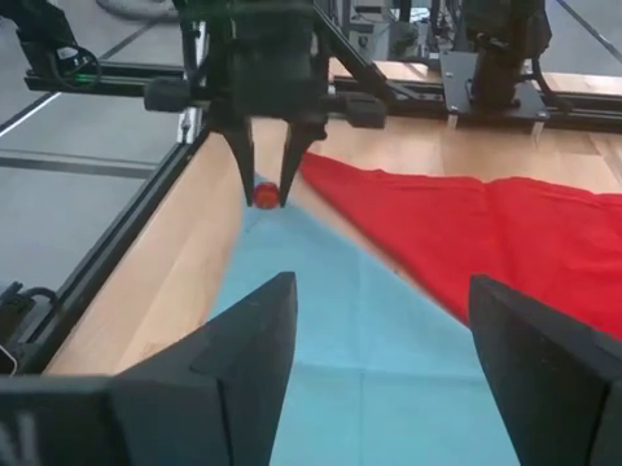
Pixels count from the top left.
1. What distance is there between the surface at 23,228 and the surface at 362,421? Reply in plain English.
Best guess: 179.4 centimetres.
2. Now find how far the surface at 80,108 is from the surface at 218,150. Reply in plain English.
Just about 233.4 centimetres.
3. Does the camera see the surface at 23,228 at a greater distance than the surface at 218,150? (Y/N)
Y
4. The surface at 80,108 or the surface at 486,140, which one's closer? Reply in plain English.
I'd say the surface at 486,140.
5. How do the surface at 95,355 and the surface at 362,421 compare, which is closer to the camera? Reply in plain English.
The surface at 362,421, I think.
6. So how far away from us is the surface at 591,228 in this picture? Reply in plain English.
The camera is 36.7 centimetres from the surface at 591,228.
